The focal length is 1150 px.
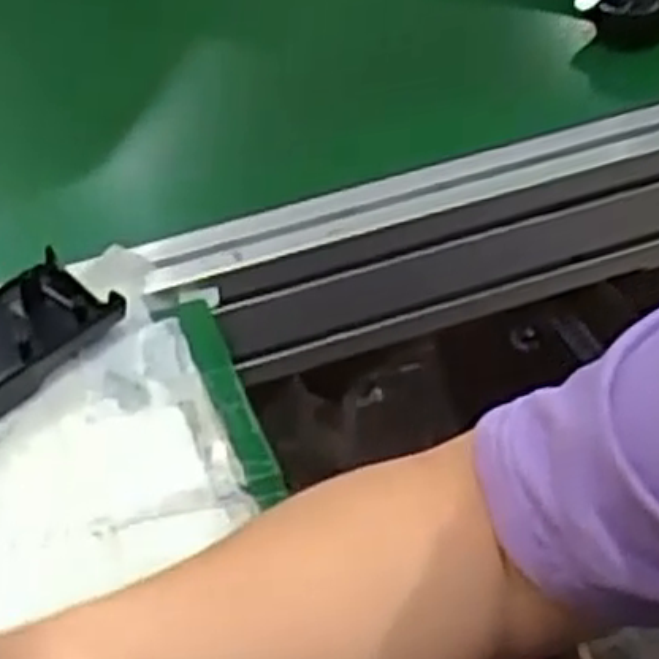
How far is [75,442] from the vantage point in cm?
47.2

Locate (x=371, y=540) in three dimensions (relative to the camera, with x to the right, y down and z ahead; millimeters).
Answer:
(13, 63, 347)

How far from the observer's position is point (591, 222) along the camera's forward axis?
618 mm

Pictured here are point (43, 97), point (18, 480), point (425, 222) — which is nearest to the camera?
point (18, 480)

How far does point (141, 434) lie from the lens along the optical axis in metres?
0.47

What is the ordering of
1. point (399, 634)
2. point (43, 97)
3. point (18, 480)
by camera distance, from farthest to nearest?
point (43, 97) > point (18, 480) > point (399, 634)

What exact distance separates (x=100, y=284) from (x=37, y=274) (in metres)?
0.03

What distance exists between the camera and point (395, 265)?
594 mm

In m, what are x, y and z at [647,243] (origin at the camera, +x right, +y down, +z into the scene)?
(0.176, -0.048, 0.640)

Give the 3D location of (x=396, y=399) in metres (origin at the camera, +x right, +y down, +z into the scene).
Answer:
(0.059, 0.062, 1.011)

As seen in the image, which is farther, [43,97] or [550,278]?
[43,97]

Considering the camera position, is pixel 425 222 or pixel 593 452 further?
pixel 425 222

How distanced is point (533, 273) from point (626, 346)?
270mm

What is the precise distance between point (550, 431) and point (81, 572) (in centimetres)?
18.8

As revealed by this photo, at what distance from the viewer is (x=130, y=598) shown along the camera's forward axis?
27.7 centimetres

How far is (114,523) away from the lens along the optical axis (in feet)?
1.44

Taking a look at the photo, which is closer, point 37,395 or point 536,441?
point 536,441

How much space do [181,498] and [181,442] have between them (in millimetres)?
29

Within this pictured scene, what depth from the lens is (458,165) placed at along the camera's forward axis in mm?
597

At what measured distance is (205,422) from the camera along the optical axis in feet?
1.57

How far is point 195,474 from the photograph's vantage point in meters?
0.46

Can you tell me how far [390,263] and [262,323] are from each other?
7.3 centimetres

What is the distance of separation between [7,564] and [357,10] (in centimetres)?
61.6
